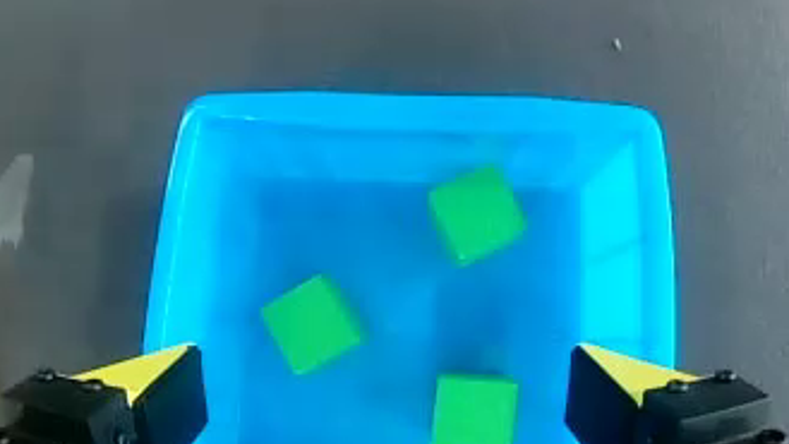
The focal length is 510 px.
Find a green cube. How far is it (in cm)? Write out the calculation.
Location: (310, 322)
Edges: (292, 291), (333, 359)
Apparent size = √((333 - 292)² + (359 - 291)²) = 79 px
Real size ≈ 3.1 cm
Distance = focal length · real size / apparent size = 510 · 3.1 / 79 = 20.0 cm
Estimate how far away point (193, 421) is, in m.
0.10
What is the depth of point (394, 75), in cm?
24.8
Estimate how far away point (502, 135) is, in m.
0.17
